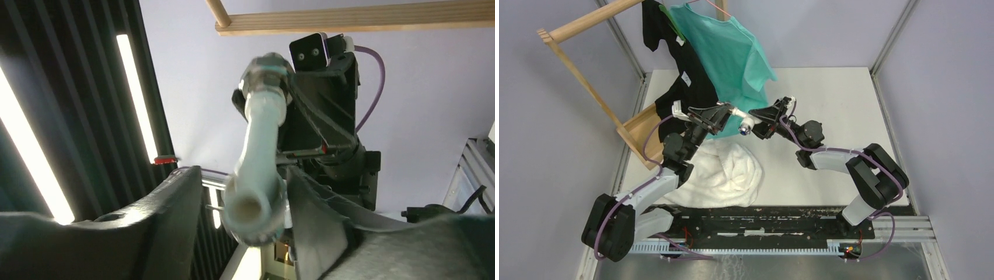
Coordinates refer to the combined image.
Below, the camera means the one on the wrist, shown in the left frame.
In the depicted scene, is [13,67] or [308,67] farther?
[13,67]

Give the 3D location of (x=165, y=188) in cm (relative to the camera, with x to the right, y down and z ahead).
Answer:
(-3.4, 2.0, 10.6)

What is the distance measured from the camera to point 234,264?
13.452 feet

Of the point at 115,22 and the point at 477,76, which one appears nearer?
the point at 477,76

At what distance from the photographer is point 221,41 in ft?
2.390

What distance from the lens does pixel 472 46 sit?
1.700 feet

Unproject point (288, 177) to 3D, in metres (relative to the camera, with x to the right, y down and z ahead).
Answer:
(0.023, 0.020, 0.138)

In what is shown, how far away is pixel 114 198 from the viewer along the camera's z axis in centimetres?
225.2

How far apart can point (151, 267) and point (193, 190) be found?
51mm

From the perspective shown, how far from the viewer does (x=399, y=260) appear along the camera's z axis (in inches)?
1.75

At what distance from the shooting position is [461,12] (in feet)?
1.363

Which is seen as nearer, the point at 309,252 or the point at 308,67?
the point at 309,252

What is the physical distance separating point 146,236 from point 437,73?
698 mm

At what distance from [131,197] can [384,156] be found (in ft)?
7.672

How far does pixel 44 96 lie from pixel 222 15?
167.3cm

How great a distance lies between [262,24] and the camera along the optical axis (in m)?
0.545

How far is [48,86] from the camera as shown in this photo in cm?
163.8

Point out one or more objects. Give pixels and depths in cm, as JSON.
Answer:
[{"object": "white plastic spout", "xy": [260, 148], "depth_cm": 14.3}]
